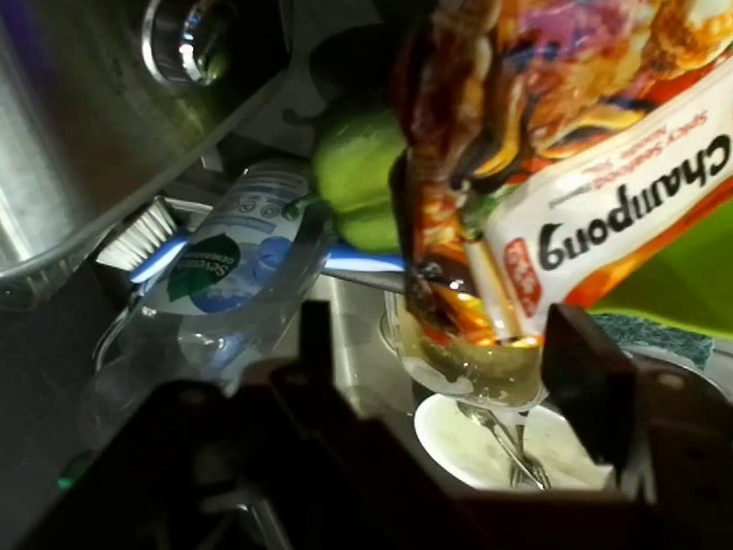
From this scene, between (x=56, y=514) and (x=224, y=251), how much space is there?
271mm

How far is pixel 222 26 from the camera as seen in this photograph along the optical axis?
235 mm

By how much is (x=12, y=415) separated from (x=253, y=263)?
1.156ft

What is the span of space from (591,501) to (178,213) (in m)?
0.43

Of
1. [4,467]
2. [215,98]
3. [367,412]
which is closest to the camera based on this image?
[215,98]

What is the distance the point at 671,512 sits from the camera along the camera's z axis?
0.09m

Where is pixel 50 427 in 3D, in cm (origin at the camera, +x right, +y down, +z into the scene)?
(-29.6, 14.3, 61.1)

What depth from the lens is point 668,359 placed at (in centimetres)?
38.1

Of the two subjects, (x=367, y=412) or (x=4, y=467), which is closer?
(x=4, y=467)

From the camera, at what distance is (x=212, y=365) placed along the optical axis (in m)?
0.33

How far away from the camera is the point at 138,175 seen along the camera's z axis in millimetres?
247

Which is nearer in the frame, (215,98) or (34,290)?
(215,98)

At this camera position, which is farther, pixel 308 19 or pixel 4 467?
pixel 4 467

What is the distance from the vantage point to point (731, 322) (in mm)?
254

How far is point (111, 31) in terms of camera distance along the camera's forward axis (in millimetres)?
211

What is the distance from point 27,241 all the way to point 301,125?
0.20 metres

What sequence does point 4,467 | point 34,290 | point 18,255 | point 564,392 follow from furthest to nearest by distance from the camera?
point 4,467 > point 34,290 > point 18,255 > point 564,392

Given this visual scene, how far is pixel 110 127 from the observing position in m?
0.23

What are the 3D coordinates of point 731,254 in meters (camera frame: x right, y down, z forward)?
(0.142, -0.008, 0.272)

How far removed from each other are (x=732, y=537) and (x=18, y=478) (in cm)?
63.7

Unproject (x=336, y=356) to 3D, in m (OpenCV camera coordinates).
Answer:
(-0.039, 0.104, 0.858)

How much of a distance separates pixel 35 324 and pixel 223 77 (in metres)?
0.39

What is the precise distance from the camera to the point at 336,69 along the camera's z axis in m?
0.35
